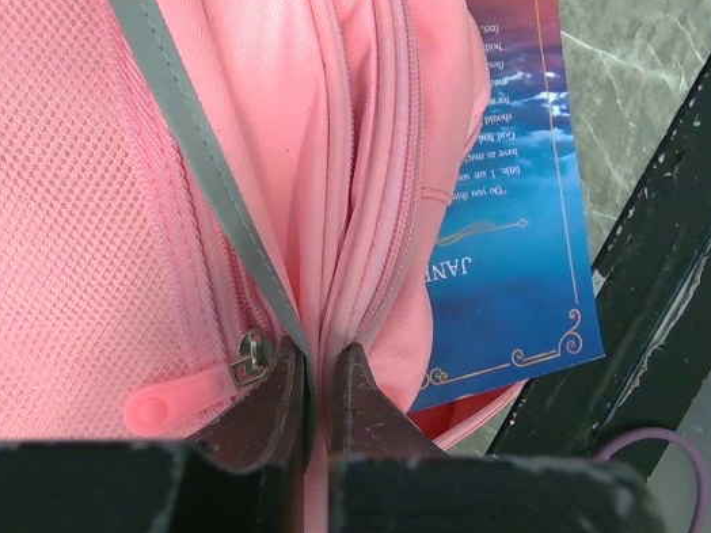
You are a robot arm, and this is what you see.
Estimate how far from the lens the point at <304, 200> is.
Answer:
Roughly 14.0 centimetres.
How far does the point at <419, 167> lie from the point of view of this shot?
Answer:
Roughly 14.9 centimetres.
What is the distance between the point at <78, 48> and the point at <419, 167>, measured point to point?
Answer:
Roughly 9.7 centimetres.
